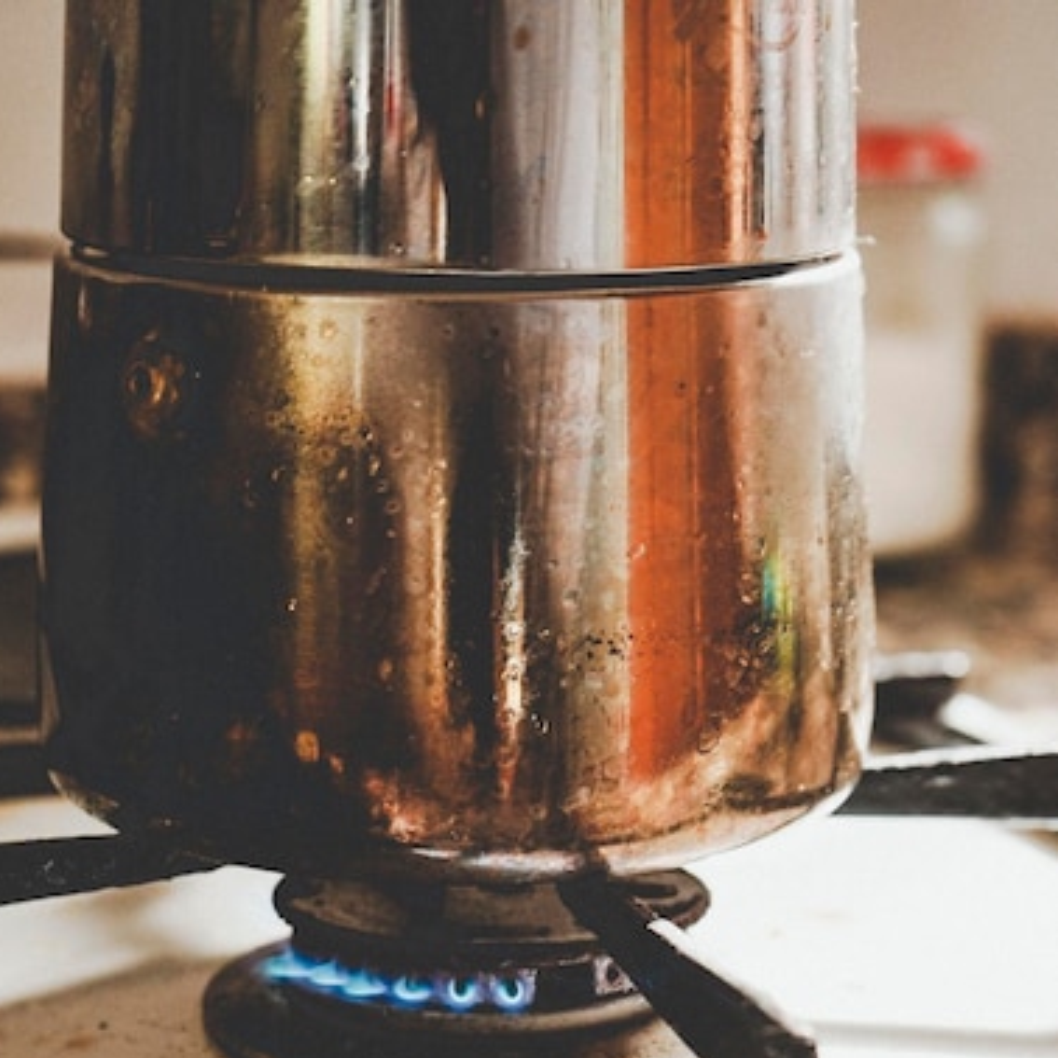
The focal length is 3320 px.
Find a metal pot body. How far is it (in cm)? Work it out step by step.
Pixel: (457, 566)
Endpoints: (48, 566), (866, 566)
Size in the image = 866 - 48 = 818 px
Real size ≈ 10.5 cm
Depth = focal length × real size / size in the image = 3320 × 10.5 / 818 = 42.6 cm
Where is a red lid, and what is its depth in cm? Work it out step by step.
Pixel: (916, 152)
Endpoints: (857, 152), (983, 155)
Size in the image = √((983 - 857)² + (155 - 152)²) = 126 px
Real size ≈ 3.0 cm
Depth = focal length × real size / size in the image = 3320 × 3.0 / 126 = 79.0 cm
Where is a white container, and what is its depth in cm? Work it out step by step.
Pixel: (922, 334)
Endpoints: (916, 552), (922, 127)
Size in the image = √((922 - 916)² + (552 - 127)²) = 425 px
Real size ≈ 10.2 cm
Depth = focal length × real size / size in the image = 3320 × 10.2 / 425 = 79.7 cm
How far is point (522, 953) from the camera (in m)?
0.464
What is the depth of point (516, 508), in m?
0.418
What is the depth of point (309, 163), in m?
0.415
